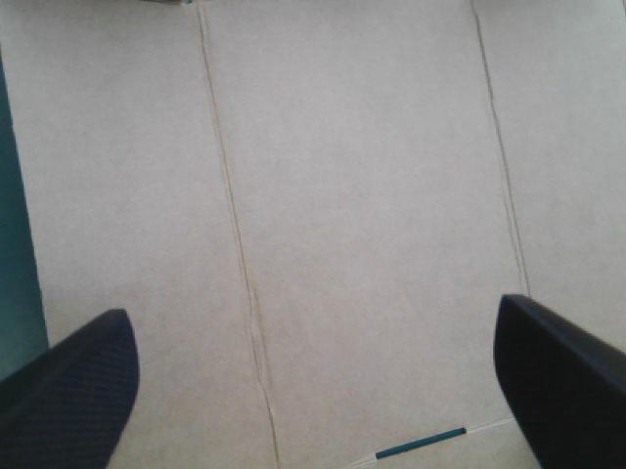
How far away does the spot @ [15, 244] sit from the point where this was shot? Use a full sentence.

Along the camera's viewing axis, the spot @ [15, 244] is 25.7 cm out.

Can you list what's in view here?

There is a large piece of creased cardboard, a bit of teal surface, and two dark gripper fingers.

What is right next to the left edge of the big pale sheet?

a dark teal surface

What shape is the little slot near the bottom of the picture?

It is a long, thin rectangle.

